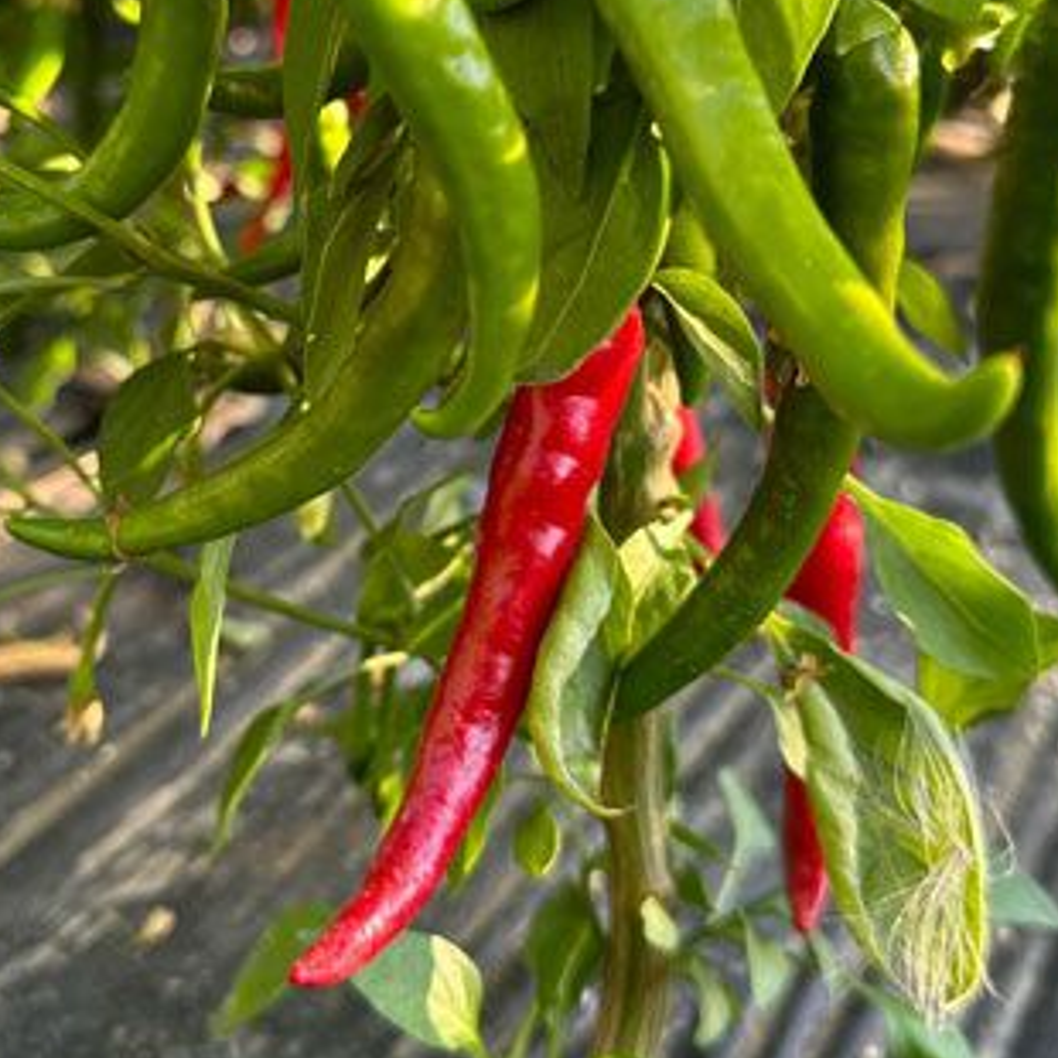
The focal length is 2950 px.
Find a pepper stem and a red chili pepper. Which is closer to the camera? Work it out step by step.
Pepper stem: pixel (636, 745), depth ≈ 58.9 cm
Red chili pepper: pixel (489, 646), depth ≈ 52.2 cm
Compare the depths: 52.2 < 58.9
Closer to the camera: red chili pepper
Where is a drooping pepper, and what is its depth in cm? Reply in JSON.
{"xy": [718, 76], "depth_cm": 39.7}
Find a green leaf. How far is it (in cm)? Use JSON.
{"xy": [895, 824], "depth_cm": 53.3}
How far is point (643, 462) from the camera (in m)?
0.566
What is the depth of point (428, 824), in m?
0.521
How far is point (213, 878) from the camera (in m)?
0.784
